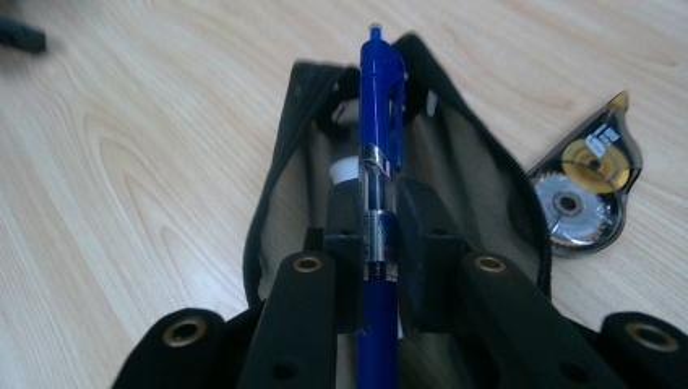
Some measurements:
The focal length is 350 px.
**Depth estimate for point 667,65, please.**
Around 20.6 cm

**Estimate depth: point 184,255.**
Around 20.1 cm

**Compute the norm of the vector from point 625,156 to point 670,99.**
Around 5.9 cm

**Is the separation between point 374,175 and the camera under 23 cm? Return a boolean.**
True

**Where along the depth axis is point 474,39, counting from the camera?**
Around 23.1 cm

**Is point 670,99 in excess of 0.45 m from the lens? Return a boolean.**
False

